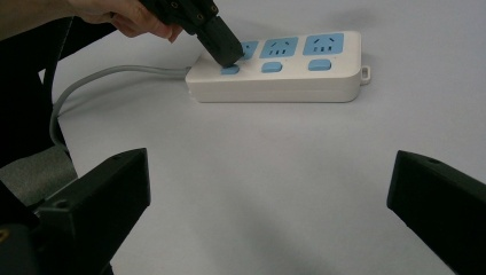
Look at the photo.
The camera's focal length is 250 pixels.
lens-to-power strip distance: 8.4 in.
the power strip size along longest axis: 6.8 in.
